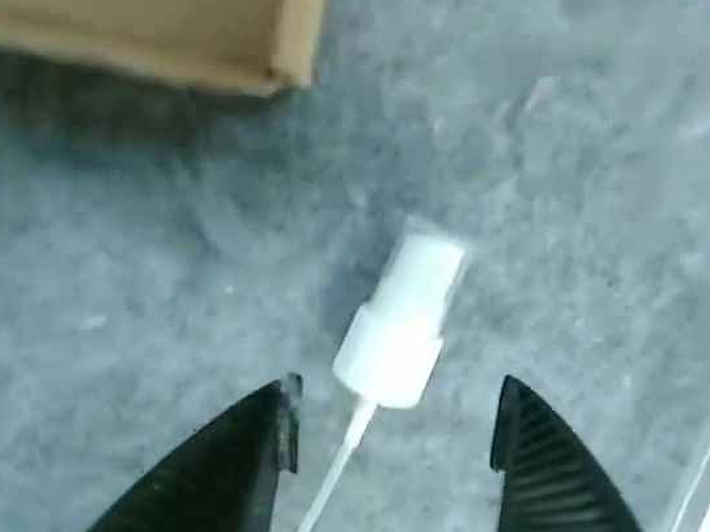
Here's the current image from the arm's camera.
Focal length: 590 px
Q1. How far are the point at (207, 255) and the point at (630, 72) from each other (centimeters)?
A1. 11 cm or so.

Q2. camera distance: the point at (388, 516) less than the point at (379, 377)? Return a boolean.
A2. False

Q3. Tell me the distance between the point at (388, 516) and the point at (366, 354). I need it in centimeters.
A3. 6 cm or so.

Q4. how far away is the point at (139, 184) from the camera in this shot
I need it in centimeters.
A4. 14 cm from the camera.

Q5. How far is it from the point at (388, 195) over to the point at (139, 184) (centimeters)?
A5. Just about 6 cm.

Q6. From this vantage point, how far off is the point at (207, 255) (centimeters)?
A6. The depth is 15 cm.

